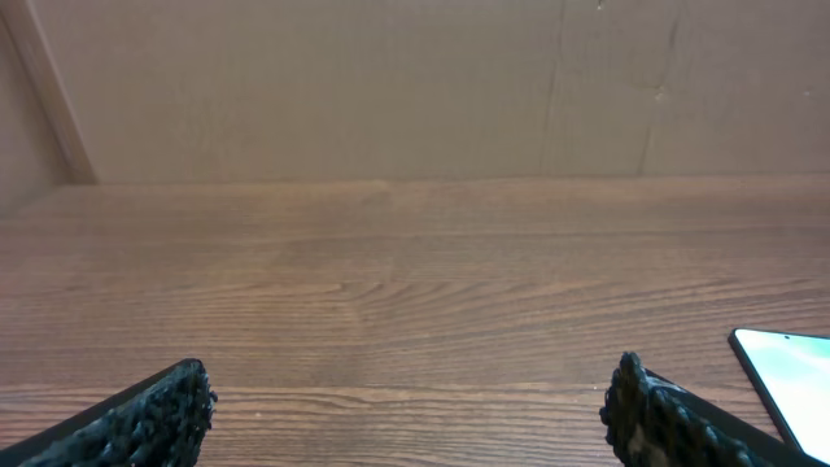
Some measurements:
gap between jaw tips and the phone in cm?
34.0

